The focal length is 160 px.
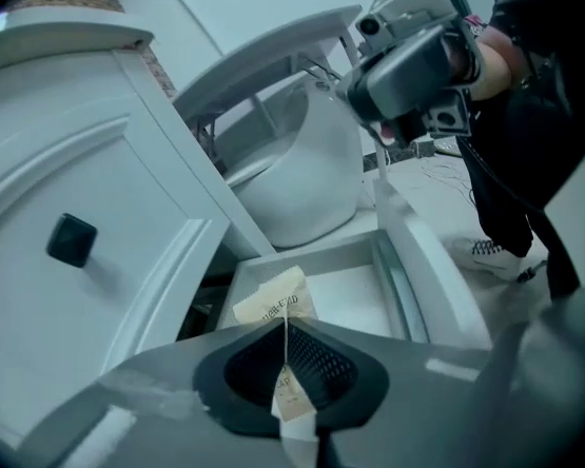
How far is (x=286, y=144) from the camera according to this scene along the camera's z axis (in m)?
0.507

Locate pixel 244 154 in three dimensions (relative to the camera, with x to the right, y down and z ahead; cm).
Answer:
(-29.7, -50.2, 90.7)

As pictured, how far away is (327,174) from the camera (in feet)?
1.818

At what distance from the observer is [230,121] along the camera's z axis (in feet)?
2.539

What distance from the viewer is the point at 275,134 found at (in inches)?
33.91

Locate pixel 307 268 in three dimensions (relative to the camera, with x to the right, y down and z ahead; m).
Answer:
(0.024, 0.055, 0.251)

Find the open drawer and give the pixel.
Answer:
(365,293)

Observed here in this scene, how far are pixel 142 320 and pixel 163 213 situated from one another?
10.0 centimetres

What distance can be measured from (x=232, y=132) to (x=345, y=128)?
0.677 meters

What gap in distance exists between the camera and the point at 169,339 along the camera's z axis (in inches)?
3.77

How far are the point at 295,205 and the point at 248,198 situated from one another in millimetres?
177

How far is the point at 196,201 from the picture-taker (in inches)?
6.72

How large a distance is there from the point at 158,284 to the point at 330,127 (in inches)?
23.30

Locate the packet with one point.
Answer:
(277,306)

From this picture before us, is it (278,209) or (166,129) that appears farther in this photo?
(278,209)

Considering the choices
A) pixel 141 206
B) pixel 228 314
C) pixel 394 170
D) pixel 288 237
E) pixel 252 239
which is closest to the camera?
pixel 141 206

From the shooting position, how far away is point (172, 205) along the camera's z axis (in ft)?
0.455

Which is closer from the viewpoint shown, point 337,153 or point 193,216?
point 193,216

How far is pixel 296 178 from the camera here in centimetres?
53.5
